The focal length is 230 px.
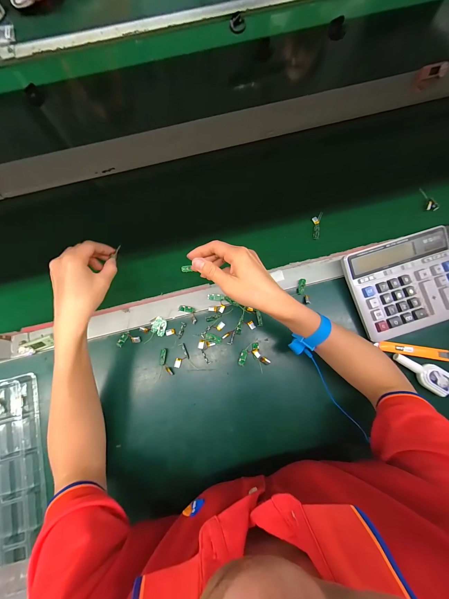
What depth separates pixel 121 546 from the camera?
0.243m

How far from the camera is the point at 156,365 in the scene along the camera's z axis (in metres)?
0.405

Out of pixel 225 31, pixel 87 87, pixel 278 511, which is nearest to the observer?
pixel 278 511

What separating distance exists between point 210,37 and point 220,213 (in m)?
0.440

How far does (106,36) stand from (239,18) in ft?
1.103

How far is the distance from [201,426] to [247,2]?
3.175ft

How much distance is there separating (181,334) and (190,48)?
2.468 feet

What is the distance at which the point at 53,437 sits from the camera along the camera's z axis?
300mm

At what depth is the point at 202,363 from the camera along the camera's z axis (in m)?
0.402

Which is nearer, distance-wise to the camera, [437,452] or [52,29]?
[437,452]

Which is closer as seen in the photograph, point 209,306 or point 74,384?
point 74,384

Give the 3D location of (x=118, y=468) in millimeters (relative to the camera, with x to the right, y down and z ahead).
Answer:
(-168, 269, 371)

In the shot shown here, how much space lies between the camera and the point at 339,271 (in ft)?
1.394

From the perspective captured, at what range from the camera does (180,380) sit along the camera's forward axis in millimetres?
399

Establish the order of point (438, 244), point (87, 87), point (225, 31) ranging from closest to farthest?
point (438, 244), point (225, 31), point (87, 87)

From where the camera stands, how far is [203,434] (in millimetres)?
379

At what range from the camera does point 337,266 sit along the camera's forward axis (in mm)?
429

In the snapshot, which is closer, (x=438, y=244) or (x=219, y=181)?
(x=438, y=244)

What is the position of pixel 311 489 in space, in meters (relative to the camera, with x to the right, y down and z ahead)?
(0.098, 0.214, 0.262)

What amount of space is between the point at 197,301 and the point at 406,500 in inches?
13.95

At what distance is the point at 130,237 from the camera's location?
37.24 inches

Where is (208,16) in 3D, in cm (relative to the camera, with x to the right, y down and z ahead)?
(-4.1, -70.9, 58.4)

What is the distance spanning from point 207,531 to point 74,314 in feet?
0.887
